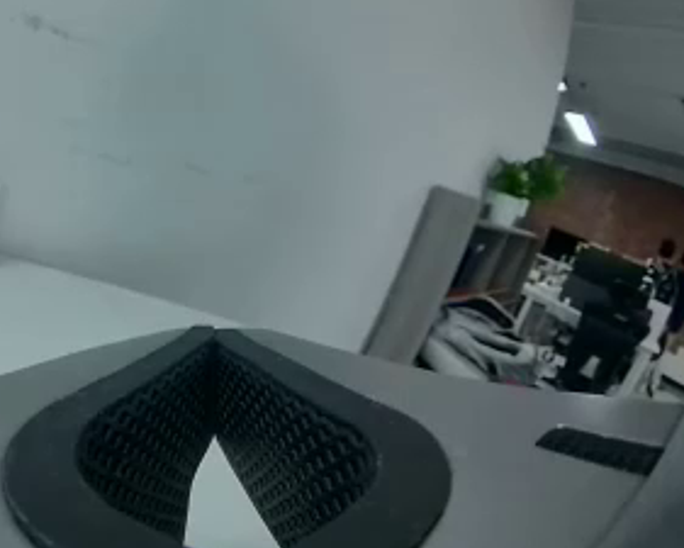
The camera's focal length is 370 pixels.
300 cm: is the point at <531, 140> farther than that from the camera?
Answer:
nope
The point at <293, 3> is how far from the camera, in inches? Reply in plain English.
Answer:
The camera sees the point at <293, 3> at a depth of 19.1 in.
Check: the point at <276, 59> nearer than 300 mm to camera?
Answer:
nope
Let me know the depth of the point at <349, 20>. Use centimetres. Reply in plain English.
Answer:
Looking through the camera, the point at <349, 20> is about 57.9 cm away.
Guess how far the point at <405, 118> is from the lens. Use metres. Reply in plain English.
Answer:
The range from the camera to the point at <405, 118> is 0.811 m.
